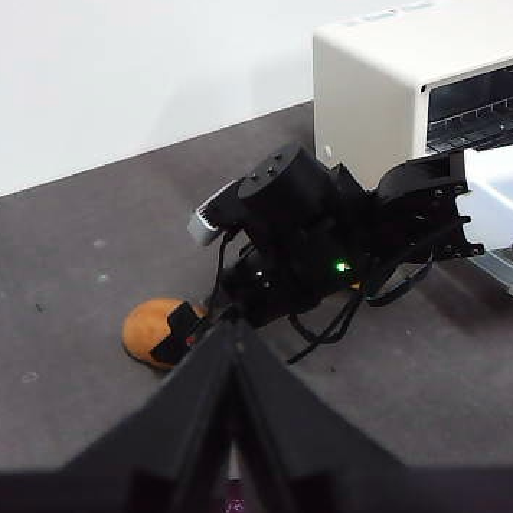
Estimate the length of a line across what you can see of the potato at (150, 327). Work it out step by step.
True size ≈ 5.8 cm
Opposite edges: (145, 361), (155, 299)
Apparent size = √((155 - 145)² + (361 - 299)²) = 63 px
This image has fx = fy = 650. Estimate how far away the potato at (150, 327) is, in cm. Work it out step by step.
Depth = focal length · true size / apparent size = 650 · 5.8 / 63 = 59.8 cm
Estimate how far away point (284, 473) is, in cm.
7.6
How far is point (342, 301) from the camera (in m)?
0.666
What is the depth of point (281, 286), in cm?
48.6
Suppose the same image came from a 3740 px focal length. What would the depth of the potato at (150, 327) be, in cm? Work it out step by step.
Depth = focal length · true size / apparent size = 3740 · 5.8 / 63 = 344.3 cm
